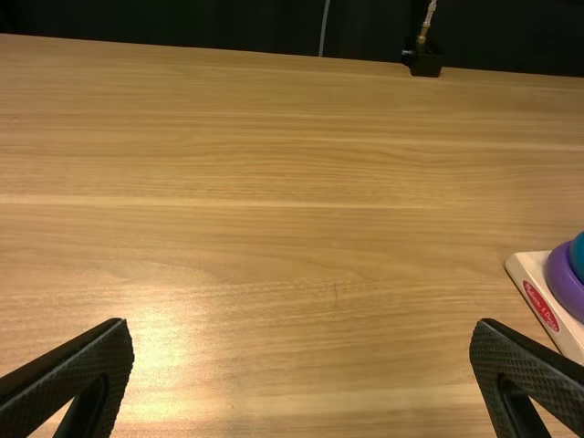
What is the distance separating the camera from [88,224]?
0.894ft

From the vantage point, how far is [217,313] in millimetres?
230

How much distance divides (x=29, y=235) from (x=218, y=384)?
18.2 cm

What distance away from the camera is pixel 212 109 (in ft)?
1.364

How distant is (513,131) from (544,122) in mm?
68

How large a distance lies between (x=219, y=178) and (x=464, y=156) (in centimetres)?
27.0

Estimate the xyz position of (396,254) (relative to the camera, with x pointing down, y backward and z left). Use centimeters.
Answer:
(2.9, -28.3, -8.0)

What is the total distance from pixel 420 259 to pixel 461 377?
0.302 feet

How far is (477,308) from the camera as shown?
9.97 inches

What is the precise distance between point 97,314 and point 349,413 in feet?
0.532

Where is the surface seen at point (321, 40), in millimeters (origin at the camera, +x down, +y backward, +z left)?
(-279, -561, -42)

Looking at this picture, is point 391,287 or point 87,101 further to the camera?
point 87,101

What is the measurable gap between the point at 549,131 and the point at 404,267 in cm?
35.1

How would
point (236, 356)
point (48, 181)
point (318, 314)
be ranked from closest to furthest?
1. point (236, 356)
2. point (318, 314)
3. point (48, 181)

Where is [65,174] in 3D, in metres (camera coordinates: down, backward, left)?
(-0.037, -0.310, 0.201)

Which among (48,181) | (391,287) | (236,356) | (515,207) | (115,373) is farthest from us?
(515,207)

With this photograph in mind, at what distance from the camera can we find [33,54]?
1.546ft

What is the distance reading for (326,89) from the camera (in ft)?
1.586

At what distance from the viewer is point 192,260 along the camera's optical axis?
0.259 metres

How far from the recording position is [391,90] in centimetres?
50.5

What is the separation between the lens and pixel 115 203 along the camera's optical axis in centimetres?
29.2

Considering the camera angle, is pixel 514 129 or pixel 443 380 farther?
pixel 514 129
